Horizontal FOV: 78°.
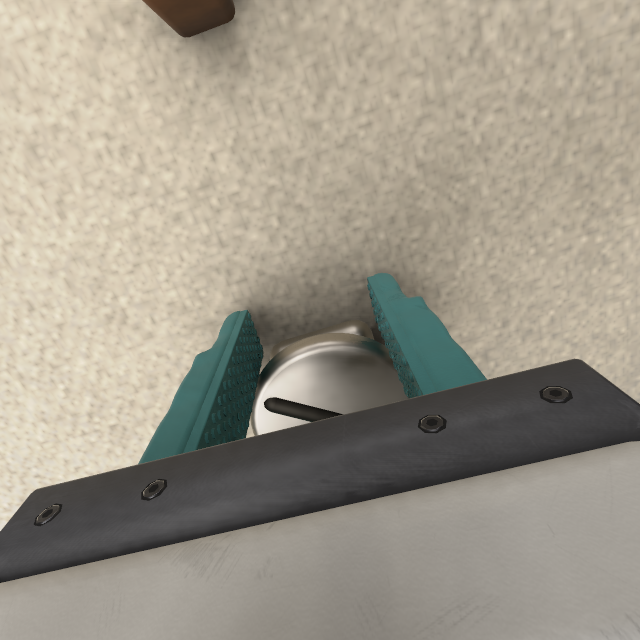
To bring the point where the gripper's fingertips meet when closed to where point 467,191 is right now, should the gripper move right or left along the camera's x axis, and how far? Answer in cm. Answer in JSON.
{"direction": "right", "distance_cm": 6.9}

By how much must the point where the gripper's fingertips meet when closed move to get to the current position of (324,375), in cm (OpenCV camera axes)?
(0.5, 2.5, -2.2)

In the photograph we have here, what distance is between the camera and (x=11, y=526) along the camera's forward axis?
7.2 cm

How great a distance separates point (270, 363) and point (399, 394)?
2.23 inches

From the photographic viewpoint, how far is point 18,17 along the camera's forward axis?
0.478 feet

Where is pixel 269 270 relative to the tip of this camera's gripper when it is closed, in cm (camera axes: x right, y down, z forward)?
(-2.1, -2.2, 0.1)

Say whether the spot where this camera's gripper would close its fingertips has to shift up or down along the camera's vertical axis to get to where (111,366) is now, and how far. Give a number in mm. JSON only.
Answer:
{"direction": "down", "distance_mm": 26}

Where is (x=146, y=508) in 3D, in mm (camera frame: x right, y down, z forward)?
(-29, 32, 67)

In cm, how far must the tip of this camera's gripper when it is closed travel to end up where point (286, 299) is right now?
1.7

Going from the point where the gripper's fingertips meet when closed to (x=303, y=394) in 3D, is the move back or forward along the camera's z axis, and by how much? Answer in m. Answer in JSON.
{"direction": "back", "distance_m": 0.018}

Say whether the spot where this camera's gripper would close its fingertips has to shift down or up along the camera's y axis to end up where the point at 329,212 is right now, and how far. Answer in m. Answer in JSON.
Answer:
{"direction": "up", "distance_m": 0.046}

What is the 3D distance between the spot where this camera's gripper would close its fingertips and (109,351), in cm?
10.6

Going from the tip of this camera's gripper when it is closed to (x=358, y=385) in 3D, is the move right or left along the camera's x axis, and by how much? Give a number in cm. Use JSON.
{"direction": "right", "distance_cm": 1.9}

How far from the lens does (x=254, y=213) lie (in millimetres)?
176

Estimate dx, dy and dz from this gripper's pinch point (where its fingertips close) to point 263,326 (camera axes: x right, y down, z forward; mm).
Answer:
(-25, 5, 12)

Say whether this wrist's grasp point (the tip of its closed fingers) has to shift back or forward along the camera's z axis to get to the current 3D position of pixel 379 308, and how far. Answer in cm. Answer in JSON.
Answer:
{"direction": "back", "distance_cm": 3.7}

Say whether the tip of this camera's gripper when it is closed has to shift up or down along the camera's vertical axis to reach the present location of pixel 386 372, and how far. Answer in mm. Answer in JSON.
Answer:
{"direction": "down", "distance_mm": 24}

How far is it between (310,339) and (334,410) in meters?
0.033

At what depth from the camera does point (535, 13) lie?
0.495ft

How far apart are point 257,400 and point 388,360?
2.27 inches
